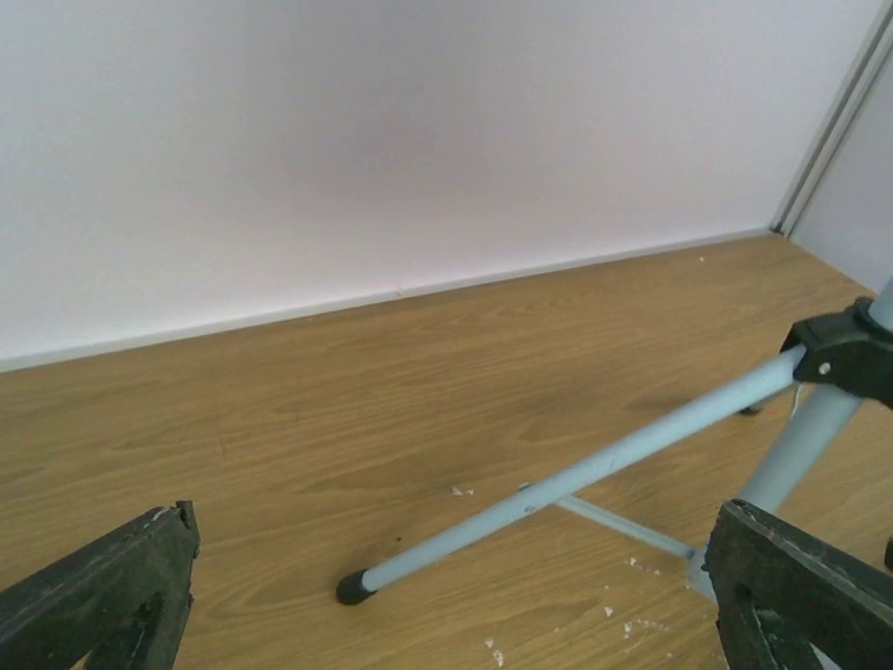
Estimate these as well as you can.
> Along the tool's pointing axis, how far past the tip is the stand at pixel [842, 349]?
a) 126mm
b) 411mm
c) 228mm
a
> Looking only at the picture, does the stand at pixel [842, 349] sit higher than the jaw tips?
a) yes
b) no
a
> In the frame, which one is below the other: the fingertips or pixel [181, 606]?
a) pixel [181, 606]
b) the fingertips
a
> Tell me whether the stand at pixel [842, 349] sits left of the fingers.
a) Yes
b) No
b
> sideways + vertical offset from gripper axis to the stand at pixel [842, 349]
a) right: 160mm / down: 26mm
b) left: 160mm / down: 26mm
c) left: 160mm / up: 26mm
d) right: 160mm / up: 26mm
a
